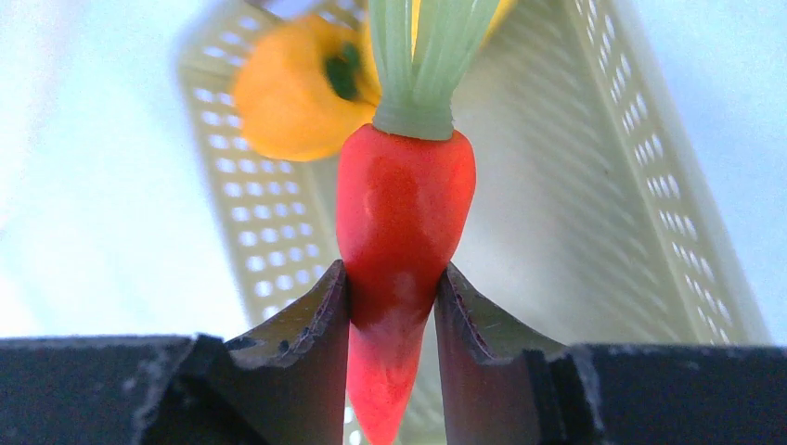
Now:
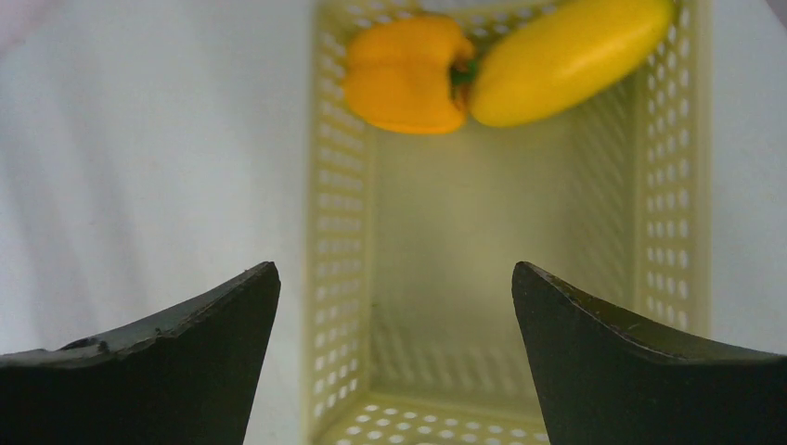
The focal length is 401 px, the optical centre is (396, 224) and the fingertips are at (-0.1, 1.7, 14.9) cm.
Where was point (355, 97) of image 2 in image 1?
[259, 141]
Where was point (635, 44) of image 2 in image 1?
out of view
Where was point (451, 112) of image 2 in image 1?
[352, 110]
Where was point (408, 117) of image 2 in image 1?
[308, 138]
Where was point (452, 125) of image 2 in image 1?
[360, 124]
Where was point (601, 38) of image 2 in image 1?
out of view
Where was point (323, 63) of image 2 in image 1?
[207, 121]
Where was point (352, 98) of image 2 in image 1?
[256, 144]
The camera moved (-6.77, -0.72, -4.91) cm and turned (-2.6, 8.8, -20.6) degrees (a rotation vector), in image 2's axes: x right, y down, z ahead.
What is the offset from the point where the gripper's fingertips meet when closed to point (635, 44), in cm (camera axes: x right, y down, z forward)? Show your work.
In image 1: out of view, so can't triangulate
Depth ~ 20.8 cm
Right of the camera ~ 12.6 cm
Down from the camera ~ -9.5 cm
Offset = (right, down, depth) - fingertips = (12.6, -9.5, 20.8) - (-0.1, 1.7, 14.9) = (12.7, -11.2, 5.9) cm
If I closed now, would that point be between the fingertips? no
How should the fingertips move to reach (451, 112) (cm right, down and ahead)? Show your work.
In image 1: (352, 110)
Lens distortion: small
Corrected for the turn = (352, 110) rotated by (2.6, -8.8, 20.6) degrees = (337, 68)
Shift in x = 337 - 451 = -114 px
Pixels from centre = 337 - 396 = -59 px
Depth = (focal length * move right - pixels from centre * move ahead) / shift = (401 * (-6.77) - (-59) * (-4.91)) / (-114) = (-2714.77 - 289.69) / (-114) = -3004.46 / (-114) = 26.4 cm
Right of the camera = (x - centre x) * depth / focal length = (451 - 396) * 26.4 / 401 = 3.6 cm
Down from the camera = (y - centre y) * depth / focal length = (112 - 224) * 26.4 / 401 = -7.4 cm
Offset = (right, down, depth) - fingertips = (3.6, -7.4, 26.4) - (-0.1, 1.7, 14.9) = (3.7, -9.1, 11.5) cm
If I closed now, would that point be between the fingertips? no
